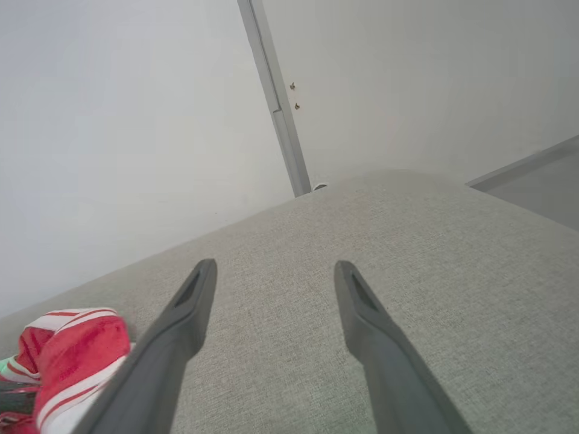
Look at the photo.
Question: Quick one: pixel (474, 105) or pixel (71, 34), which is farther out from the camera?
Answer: pixel (474, 105)

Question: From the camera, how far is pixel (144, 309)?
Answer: 29.0 centimetres

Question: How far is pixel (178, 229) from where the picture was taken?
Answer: 57.4 centimetres

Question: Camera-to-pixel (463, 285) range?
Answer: 22.8 centimetres

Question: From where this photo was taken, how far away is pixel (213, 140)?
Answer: 53.3 centimetres

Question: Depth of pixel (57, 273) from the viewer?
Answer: 52.6 centimetres

